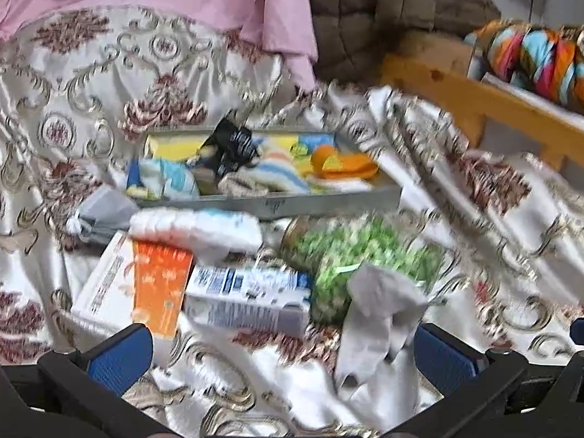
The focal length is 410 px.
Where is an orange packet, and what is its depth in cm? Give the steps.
Position in the image: (162, 268)
Endpoints: (134, 284), (183, 295)
Size in the image = √((183 - 134)² + (295 - 284)²) = 50 px
True size ≈ 4.0 cm
Depth = focal length × true size / size in the image = 410 × 4.0 / 50 = 32.8 cm
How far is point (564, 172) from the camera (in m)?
0.574
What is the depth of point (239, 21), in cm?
102.9
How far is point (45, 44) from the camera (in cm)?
61.7
